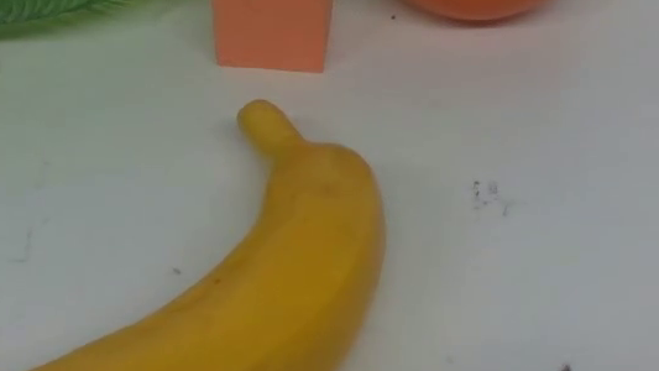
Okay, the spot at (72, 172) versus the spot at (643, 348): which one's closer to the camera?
The spot at (643, 348).
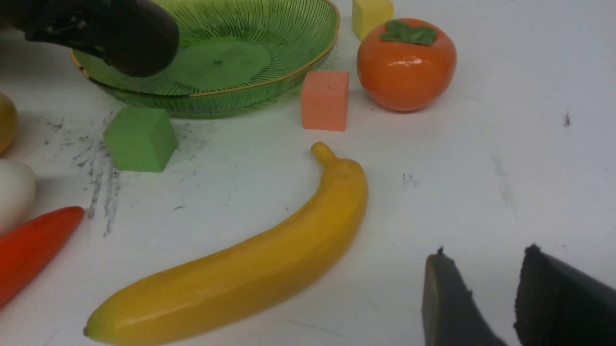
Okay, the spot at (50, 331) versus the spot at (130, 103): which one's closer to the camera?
The spot at (50, 331).
